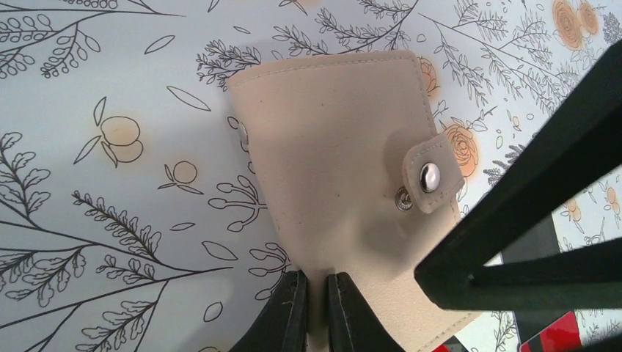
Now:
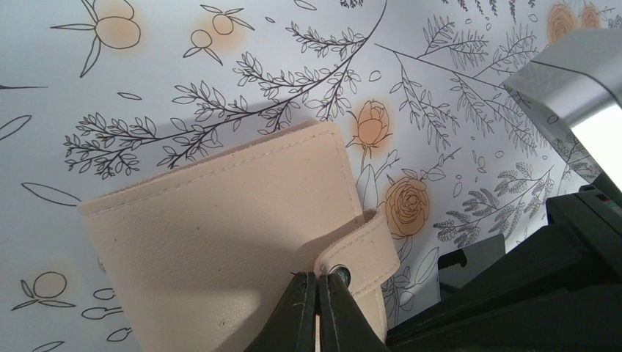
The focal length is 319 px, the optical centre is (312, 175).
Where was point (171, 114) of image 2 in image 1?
[272, 47]
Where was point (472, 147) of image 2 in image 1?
[506, 107]
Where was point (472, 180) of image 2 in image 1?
[510, 135]
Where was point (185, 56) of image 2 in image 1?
[280, 5]
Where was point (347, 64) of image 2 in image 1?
[399, 26]
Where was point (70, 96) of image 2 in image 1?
[201, 25]
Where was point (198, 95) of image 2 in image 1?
[290, 36]
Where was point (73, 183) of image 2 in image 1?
[203, 92]
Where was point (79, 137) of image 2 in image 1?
[207, 56]
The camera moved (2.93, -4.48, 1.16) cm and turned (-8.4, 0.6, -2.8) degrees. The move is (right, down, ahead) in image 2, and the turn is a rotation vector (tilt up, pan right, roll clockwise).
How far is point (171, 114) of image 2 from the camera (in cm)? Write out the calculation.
Same point in image 1: (272, 47)
Lens distortion: small
Corrected for the turn = (272, 47) rotated by (8.4, -0.6, 2.8) degrees = (273, -13)
Disparity in y = -13 - 114 = -127 px
Pixels from centre = -13 - 175 = -188 px
Depth = (focal length · move down - pixels from centre · move ahead) / disparity = (319 · (-4.48) - (-188) · 1.16) / (-127) = (-1429.12 - (-218.08)) / (-127) = -1211.04 / (-127) = 9.5 cm
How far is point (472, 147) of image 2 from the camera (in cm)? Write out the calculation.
Same point in image 1: (506, 107)
Lens distortion: small
Corrected for the turn = (506, 107) rotated by (8.4, -0.6, 2.8) degrees = (514, 67)
Disparity in y = 67 - 147 = -80 px
Pixels from centre = 67 - 175 = -108 px
Depth = (focal length · move down - pixels from centre · move ahead) / disparity = (319 · (-4.48) - (-108) · 1.16) / (-80) = (-1429.12 - (-125.28)) / (-80) = -1303.84 / (-80) = 16.3 cm
